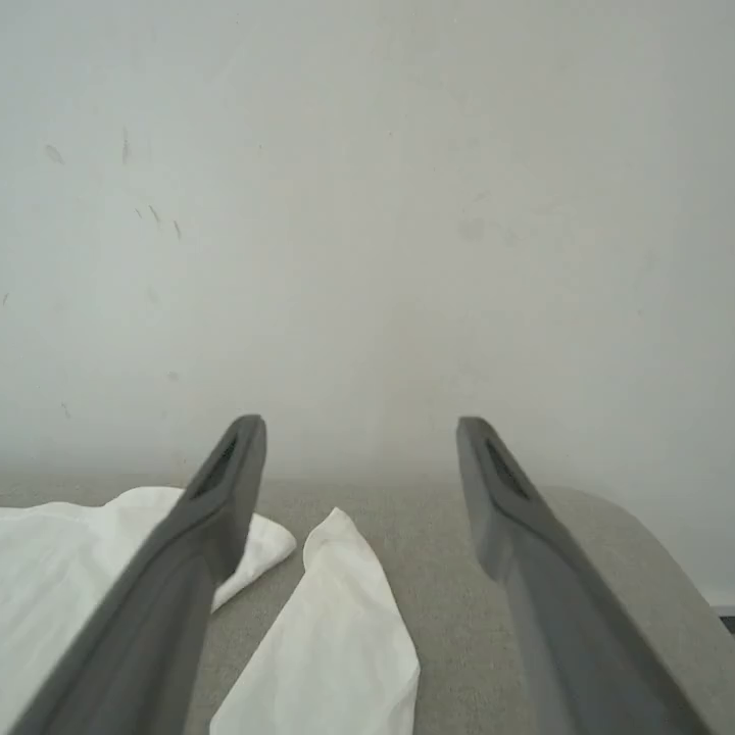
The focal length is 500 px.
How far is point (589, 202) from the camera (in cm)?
43.3
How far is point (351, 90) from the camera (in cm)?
39.4
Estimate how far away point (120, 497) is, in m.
0.375
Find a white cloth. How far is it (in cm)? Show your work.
Pixel: (332, 672)
Edges: (275, 621), (416, 695)
Size in the image = √((416 − 275)² + (695 − 621)²) = 159 px
Physical size ≈ 8.9 cm
Distance = focal length × physical size ÷ size in the image = 500 × 8.9 ÷ 159 = 28.0 cm
